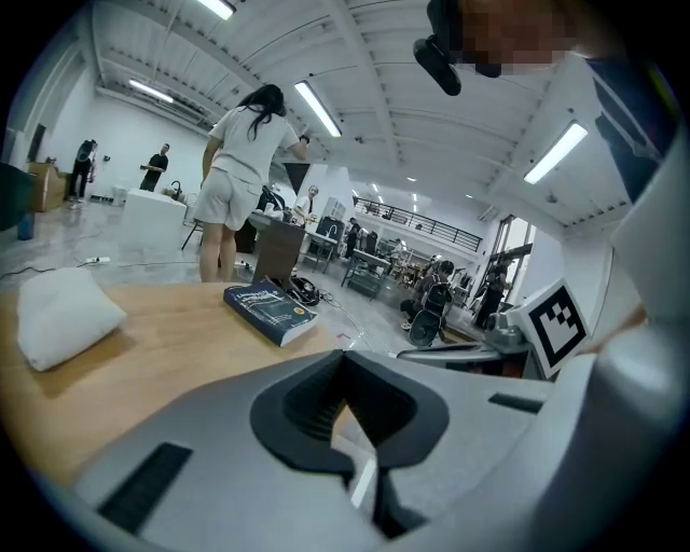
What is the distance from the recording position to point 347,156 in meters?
3.35

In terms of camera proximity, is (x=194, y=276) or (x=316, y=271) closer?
(x=194, y=276)

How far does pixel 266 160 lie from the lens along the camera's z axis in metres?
0.88

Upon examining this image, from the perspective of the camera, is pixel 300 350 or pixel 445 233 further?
pixel 445 233

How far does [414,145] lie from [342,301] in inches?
115.46

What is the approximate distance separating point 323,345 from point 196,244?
2767mm

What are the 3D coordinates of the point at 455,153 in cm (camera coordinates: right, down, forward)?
(188.3, -193.4, 199.5)

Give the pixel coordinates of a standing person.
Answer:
[243,163]

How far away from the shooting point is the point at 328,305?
76.54 inches

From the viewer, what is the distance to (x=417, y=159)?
259.8cm

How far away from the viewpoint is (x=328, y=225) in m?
3.72

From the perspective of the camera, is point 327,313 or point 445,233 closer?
point 327,313

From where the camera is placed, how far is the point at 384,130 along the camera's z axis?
6.578 ft

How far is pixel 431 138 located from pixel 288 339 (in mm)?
3176

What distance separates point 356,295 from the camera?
2875 mm

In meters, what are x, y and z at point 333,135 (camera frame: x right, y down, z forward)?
(-0.134, -2.368, 2.346)

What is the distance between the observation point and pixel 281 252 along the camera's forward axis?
1.49 meters

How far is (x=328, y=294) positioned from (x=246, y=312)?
1.95 meters
